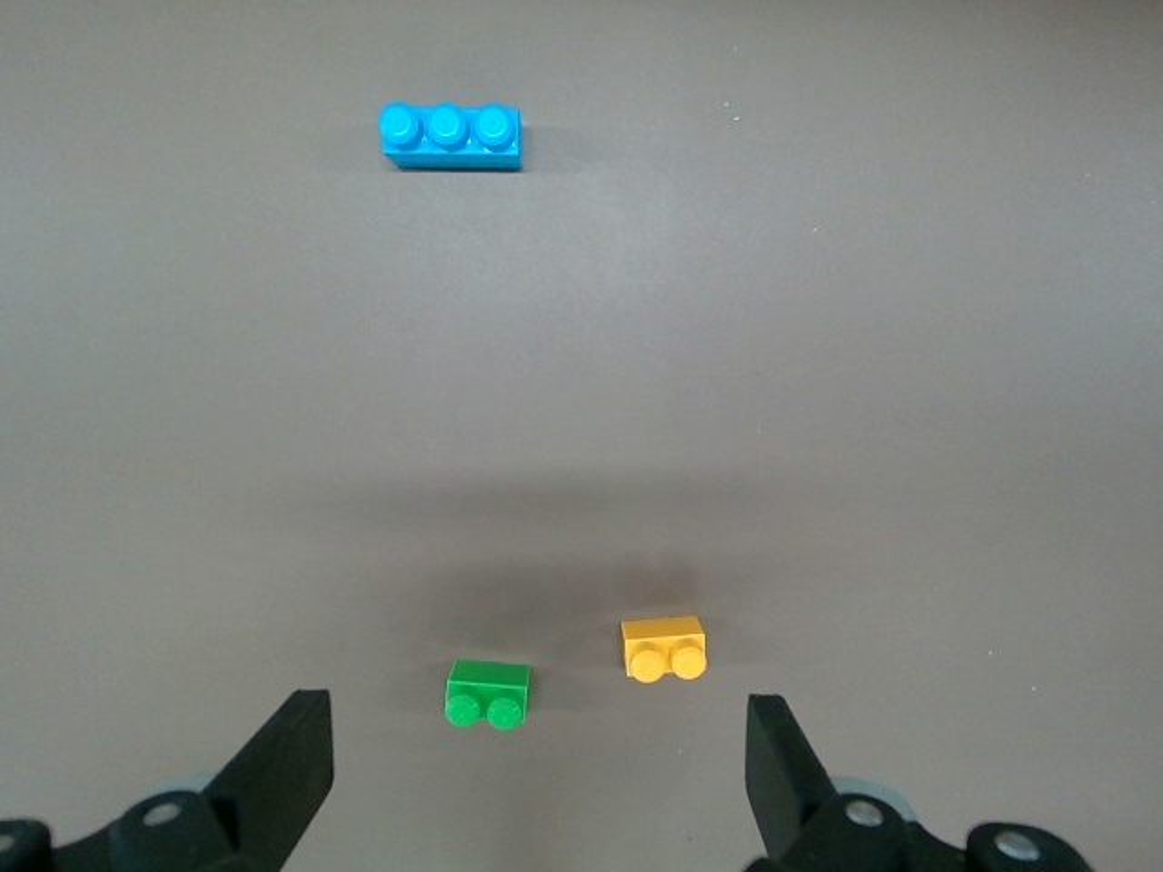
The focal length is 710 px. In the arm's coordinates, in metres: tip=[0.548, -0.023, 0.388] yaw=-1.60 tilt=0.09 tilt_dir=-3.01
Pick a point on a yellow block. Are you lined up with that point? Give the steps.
Yellow block: pixel (662, 647)
Where the gripper would land: (566, 435)
Gap right in the image ≈ 0.071 m
Gap up in the image ≈ -0.160 m
Image right, in the arm's axes = (cos(yaw), sin(yaw)) = (cos(-1.60), sin(-1.60)) = (-0.029, -1.000)
Image up, in the arm's axes = (-sin(yaw), cos(yaw)) = (1.000, -0.029)
Move = gap right × image right + gap up × image up = 0.071 × (-0.029, -1.000) + (-0.160) × (1.000, -0.029) = (-0.162, -0.066) m
New position = tip + move = (0.548, -0.023) + (-0.162, -0.066) = (0.386, -0.089) m
Length of the move = √((-0.162)² + (-0.066)²) = 0.175 m
Lined up (within 0.02 m)? 0.175 ≥ 0.02, so no
